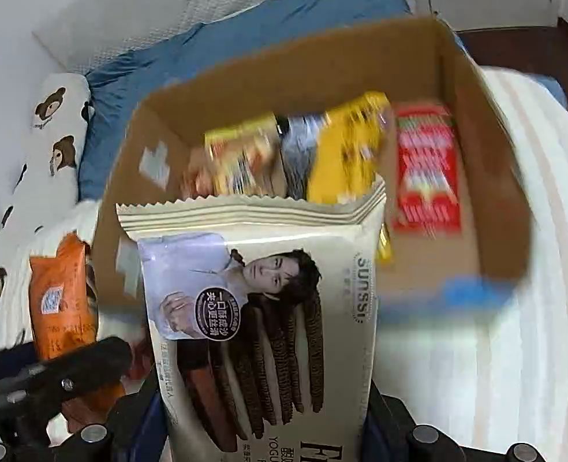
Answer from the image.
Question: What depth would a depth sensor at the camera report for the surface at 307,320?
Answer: 8.3 cm

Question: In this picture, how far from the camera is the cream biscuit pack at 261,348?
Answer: 8.4 cm

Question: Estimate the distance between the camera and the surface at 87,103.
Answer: 124.5 cm

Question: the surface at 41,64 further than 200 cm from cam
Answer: no

